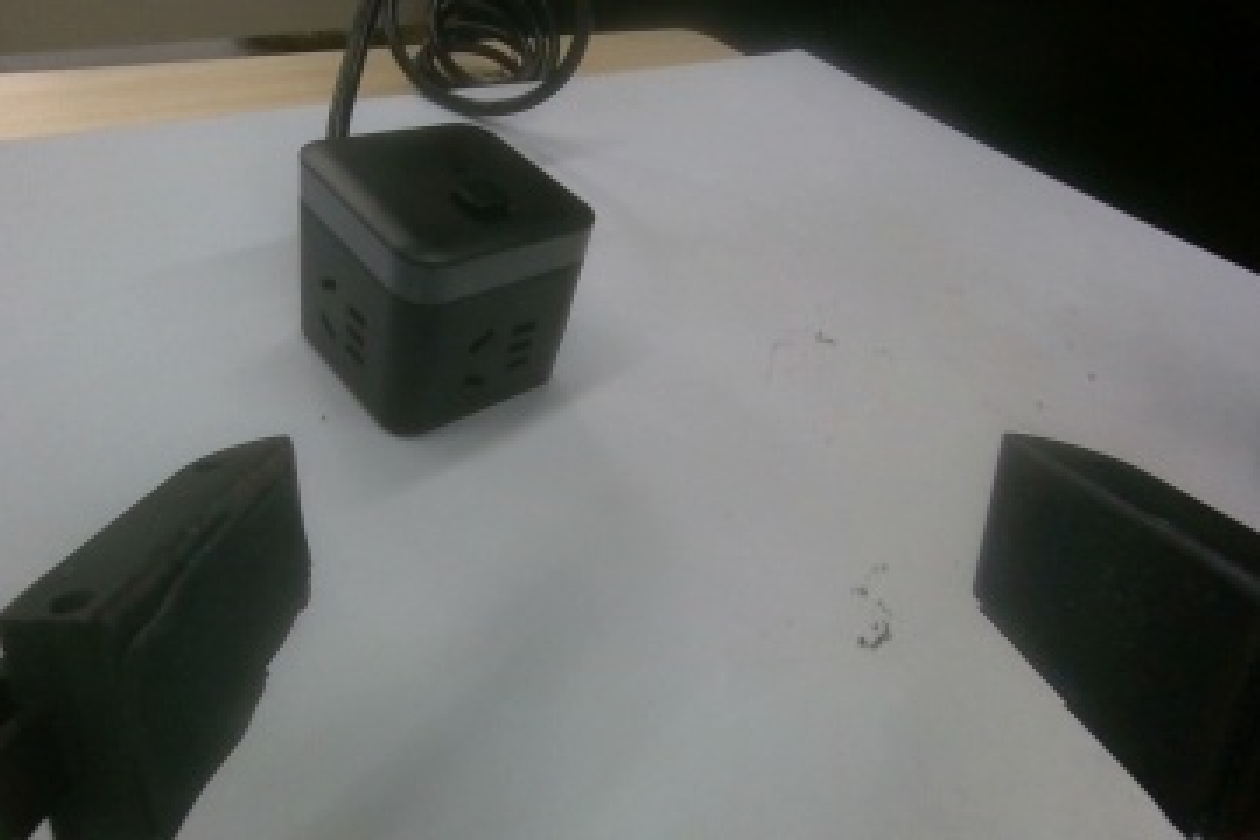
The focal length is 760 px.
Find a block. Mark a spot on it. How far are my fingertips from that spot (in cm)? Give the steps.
Where the fingertips would meet: at (632, 471), depth ≈ 11.4 cm
Block: at (442, 271), depth ≈ 17.0 cm
Ahead = object depth - fingertip depth = 17.0 - 11.4 = 5.6 cm
Right of the fingertips ≈ -3.7 cm
Down from the fingertips ≈ -4.1 cm
Distance = sqrt(ahead^2 + right^2 + down^2) = sqrt(5.6^2 + (-3.7)^2 + (-4.1)^2) = 7.9 cm
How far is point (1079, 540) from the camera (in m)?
0.074
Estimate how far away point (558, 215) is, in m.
0.193
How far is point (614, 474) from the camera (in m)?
0.214
